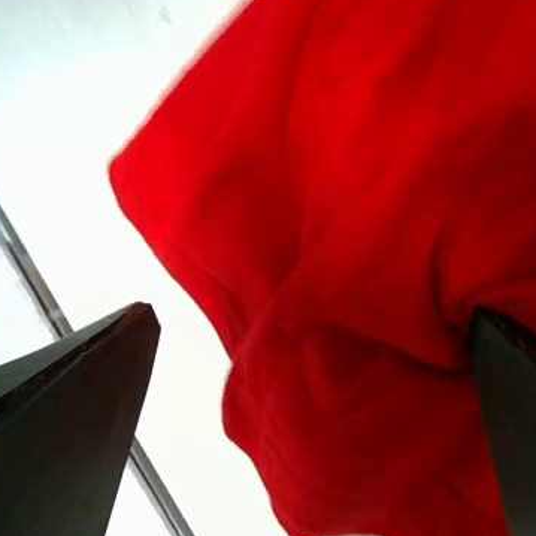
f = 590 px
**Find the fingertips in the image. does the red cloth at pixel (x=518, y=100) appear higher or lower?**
Higher.

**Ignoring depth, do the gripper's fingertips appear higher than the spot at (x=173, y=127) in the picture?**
Nope.

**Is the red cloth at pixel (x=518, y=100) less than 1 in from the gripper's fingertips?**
Nope.

